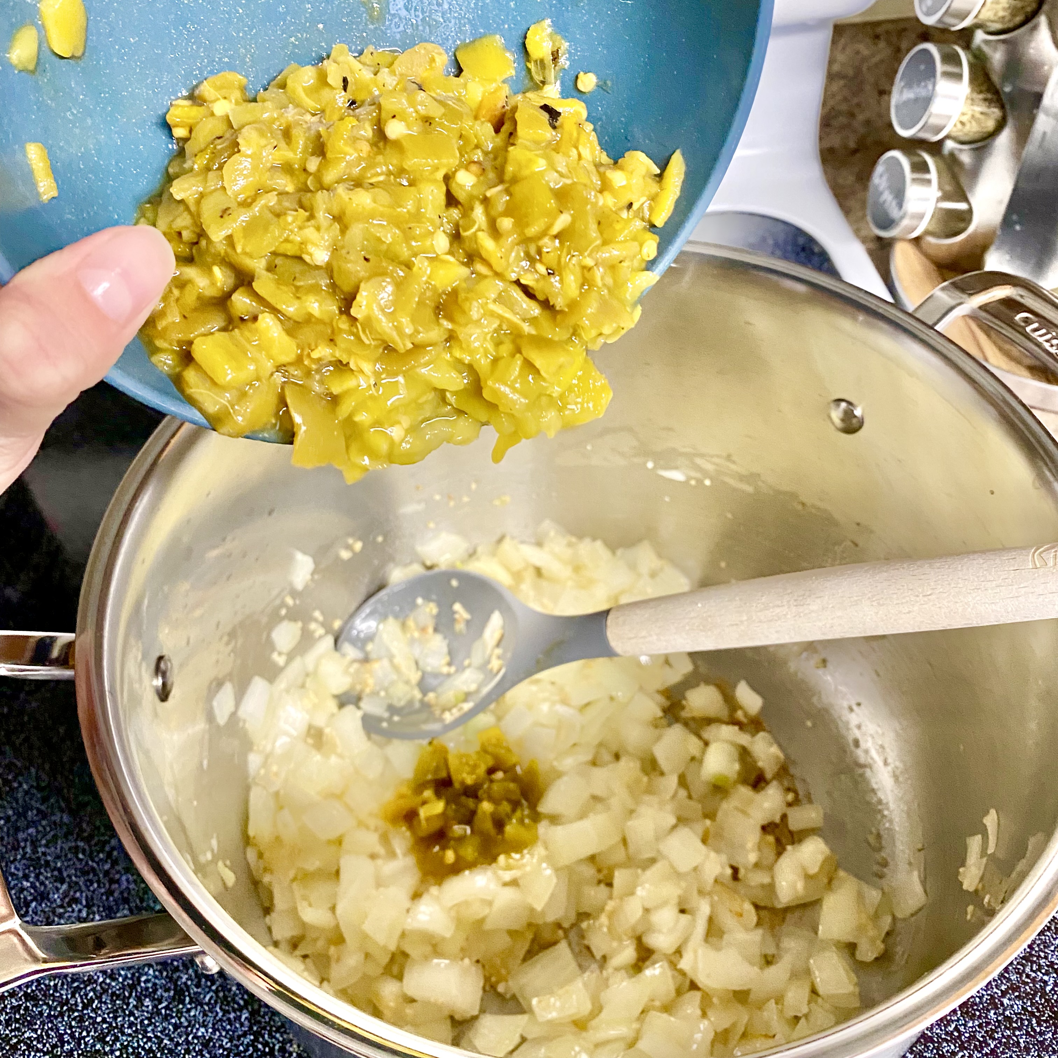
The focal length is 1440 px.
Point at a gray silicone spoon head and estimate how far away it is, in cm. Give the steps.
Location: (479, 601)
Opposite edges: (340, 648), (604, 628)
Size in pixels = sqrt((604 - 340)**2 + (648 - 628)**2) = 265 px
Physical size ~ 8.4 cm
Distance from the camera = focal length * physical size / size in pixels = 1440 * 8.4 / 265 = 45.6 cm
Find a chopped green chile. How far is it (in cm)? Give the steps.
Location: (467, 806)
Opposite edges: (411, 834), (538, 768)
Size in pixels = sqrt((538 - 411)**2 + (834 - 768)**2) = 143 px
Physical size ~ 4.3 cm
Distance from the camera = focal length * physical size / size in pixels = 1440 * 4.3 / 143 = 43.3 cm
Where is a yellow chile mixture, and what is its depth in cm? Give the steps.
Location: (397, 253)
Opposite edges: (177, 266), (655, 240)
Size in pixels = sqrt((655 - 177)**2 + (266 - 240)**2) = 479 px
Physical size ~ 11.3 cm
Distance from the camera = focal length * physical size / size in pixels = 1440 * 11.3 / 479 = 34.0 cm
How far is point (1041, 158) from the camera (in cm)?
41.8
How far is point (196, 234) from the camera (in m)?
0.339
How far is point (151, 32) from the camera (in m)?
0.338
